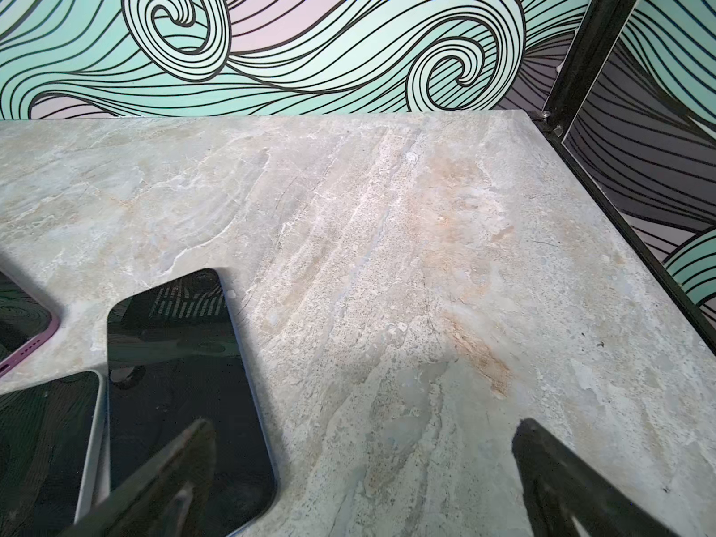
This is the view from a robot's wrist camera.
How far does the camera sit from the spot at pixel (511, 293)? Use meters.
around 0.215 m
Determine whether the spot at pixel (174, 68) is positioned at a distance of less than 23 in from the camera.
yes
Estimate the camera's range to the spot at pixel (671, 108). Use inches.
around 11.0 in
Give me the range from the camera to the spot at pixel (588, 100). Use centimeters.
around 37.4 cm
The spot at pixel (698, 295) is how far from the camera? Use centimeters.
around 26.4 cm
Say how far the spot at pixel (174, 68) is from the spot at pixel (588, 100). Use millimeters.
around 517 mm
